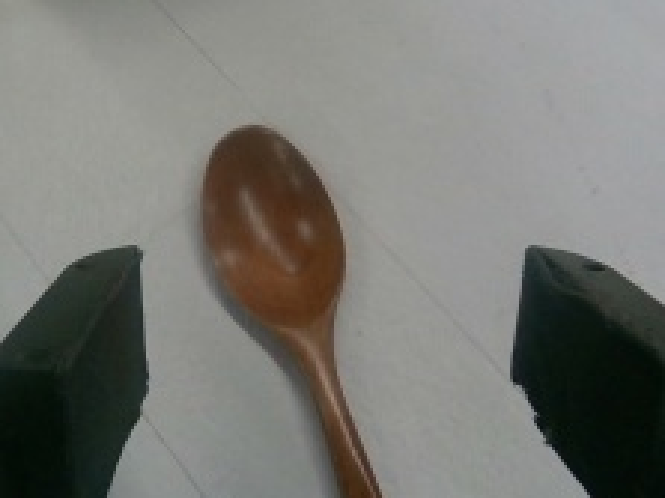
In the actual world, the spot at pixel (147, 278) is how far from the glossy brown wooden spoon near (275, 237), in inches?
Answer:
~1.8 in
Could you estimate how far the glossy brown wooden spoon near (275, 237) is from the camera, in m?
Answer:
Close to 0.195 m.
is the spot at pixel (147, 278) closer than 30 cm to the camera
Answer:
yes
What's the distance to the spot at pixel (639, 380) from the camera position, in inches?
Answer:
Estimated at 3.0 in.
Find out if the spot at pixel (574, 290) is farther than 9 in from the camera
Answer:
no
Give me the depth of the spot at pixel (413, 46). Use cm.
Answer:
24.7 cm from the camera.
